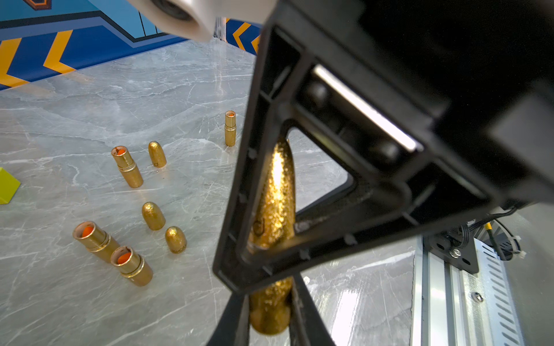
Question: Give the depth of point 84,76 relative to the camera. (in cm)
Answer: Approx. 40.4cm

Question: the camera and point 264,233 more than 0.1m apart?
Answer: No

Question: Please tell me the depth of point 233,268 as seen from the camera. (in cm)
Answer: Approx. 7.1cm

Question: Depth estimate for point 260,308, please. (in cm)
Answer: Approx. 7.2cm

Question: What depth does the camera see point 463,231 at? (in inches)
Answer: Approx. 11.6in

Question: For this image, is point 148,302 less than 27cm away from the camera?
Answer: Yes

